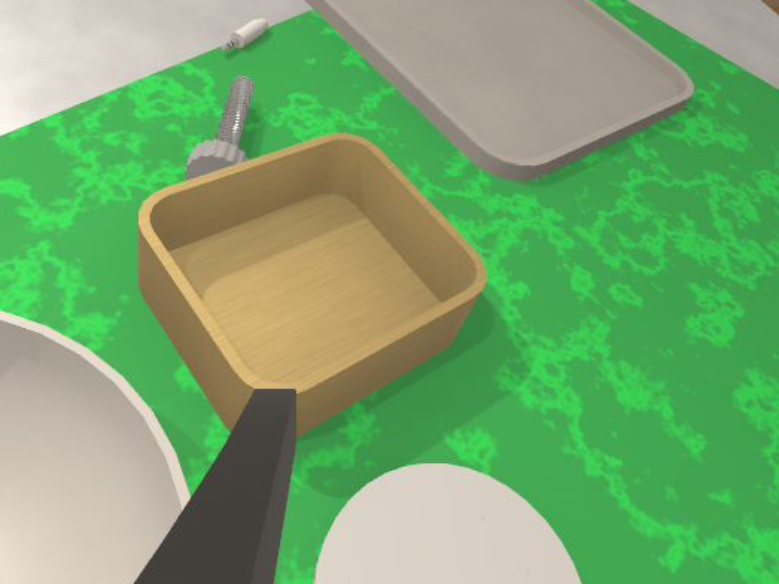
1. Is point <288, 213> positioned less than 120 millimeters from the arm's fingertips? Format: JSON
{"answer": false}
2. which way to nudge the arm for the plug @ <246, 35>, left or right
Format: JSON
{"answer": "left"}
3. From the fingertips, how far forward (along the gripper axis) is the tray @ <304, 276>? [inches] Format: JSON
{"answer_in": 8.5}
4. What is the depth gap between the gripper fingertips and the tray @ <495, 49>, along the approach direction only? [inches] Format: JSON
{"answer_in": 16.0}
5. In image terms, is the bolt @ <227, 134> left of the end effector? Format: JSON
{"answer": true}
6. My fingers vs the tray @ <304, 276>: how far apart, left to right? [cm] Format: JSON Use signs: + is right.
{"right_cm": -5.2}
